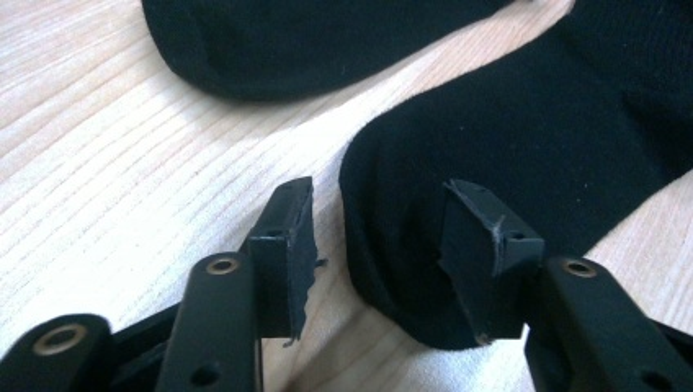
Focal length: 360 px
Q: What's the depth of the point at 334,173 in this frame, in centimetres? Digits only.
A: 12.1
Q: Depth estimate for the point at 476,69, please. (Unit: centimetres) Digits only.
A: 14.8
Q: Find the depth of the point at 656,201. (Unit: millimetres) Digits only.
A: 135
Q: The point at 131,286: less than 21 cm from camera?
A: Yes
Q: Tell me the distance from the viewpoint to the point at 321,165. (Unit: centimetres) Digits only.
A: 12.1
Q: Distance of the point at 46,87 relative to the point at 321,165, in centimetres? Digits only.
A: 9.6
